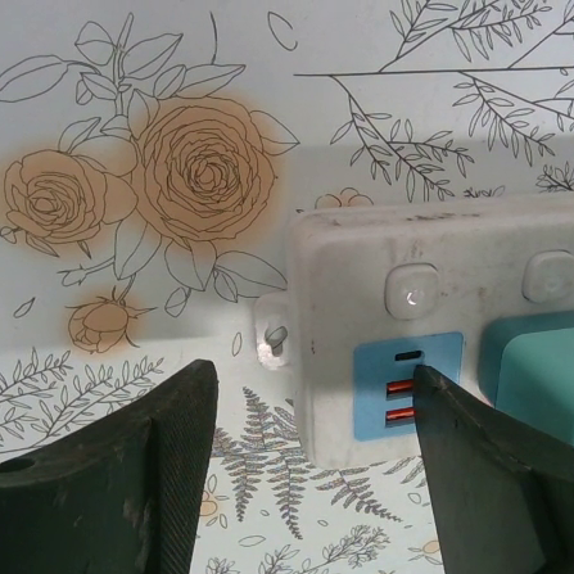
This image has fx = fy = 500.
Centering the tool tip on the power strip seen at column 506, row 245 calls for a sideways translation of 5.3 cm right.
For the fingertips to be even with the power strip seen at column 506, row 245, the arm must advance 2.1 cm.
